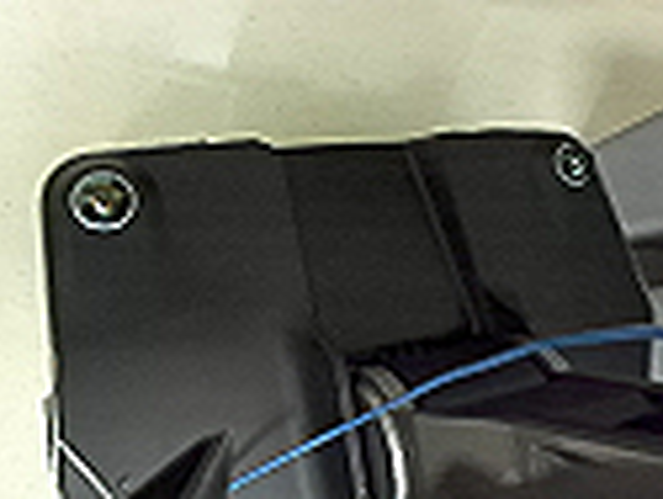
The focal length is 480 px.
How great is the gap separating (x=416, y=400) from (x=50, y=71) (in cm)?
68.4

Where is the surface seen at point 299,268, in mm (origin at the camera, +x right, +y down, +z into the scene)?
(-30, 17, 451)

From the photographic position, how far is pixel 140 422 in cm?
38.4

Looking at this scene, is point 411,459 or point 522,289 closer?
point 411,459

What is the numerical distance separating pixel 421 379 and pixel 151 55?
65.1 cm

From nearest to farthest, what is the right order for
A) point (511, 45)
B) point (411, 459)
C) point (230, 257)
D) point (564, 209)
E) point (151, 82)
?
point (411, 459)
point (230, 257)
point (564, 209)
point (151, 82)
point (511, 45)

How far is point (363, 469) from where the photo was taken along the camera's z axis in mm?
370

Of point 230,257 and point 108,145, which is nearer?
point 230,257

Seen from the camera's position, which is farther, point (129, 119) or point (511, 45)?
point (511, 45)

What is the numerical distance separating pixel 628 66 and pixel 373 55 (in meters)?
0.646

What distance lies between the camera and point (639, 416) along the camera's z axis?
0.972 ft

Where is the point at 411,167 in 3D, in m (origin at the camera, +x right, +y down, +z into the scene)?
(0.094, -0.098, 0.581)

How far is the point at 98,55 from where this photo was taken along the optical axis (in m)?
0.710

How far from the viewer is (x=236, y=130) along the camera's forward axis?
77.1cm

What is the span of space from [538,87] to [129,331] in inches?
37.93

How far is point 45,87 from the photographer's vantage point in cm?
67.5

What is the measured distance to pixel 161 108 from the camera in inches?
28.75

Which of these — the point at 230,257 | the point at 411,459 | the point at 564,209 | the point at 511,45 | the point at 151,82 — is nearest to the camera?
the point at 411,459

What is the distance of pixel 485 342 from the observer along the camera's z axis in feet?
1.439

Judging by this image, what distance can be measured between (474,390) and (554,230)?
286mm

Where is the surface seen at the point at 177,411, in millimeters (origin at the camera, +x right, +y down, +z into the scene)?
(-128, 134, 393)

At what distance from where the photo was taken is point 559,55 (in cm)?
107.2
